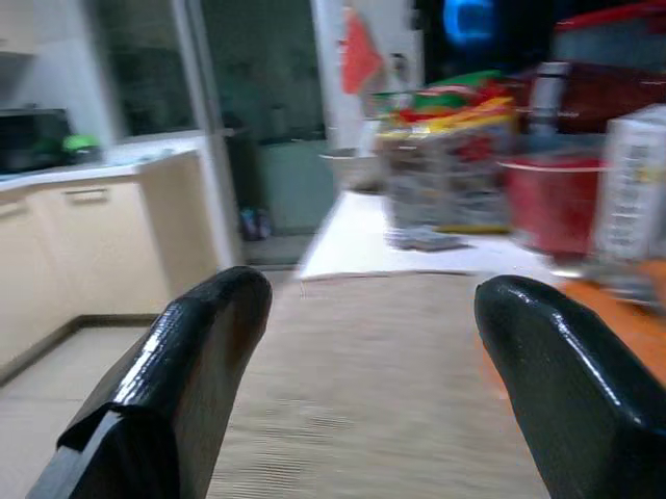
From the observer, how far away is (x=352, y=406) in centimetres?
22.6

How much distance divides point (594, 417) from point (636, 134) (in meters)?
0.31

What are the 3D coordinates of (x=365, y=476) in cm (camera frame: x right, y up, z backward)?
(1.4, -10.1, -18.3)

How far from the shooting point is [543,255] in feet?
1.27

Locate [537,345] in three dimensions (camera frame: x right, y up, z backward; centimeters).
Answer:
(3.8, -1.8, -7.7)

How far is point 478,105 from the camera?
1.494 feet

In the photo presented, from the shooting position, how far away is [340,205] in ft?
2.17

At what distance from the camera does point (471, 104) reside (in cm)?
46.7

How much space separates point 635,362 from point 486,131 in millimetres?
398

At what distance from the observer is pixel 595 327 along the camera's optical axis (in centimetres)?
6.9

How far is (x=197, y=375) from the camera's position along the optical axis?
2.53 inches

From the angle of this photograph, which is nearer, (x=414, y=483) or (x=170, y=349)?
(x=170, y=349)

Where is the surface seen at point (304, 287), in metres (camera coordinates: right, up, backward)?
(-0.027, -0.035, -0.382)

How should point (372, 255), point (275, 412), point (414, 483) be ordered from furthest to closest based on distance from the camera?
point (372, 255)
point (275, 412)
point (414, 483)

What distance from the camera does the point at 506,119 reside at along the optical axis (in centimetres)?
41.8

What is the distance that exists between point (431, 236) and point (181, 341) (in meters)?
0.40

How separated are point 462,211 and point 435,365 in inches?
9.63

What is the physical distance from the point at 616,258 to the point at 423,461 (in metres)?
0.26

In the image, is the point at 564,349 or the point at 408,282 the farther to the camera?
the point at 408,282

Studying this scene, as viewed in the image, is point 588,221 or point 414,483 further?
point 588,221

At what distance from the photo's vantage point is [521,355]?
8.3cm

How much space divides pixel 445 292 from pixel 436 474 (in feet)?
0.58

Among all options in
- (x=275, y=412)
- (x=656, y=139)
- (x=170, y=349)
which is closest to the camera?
(x=170, y=349)
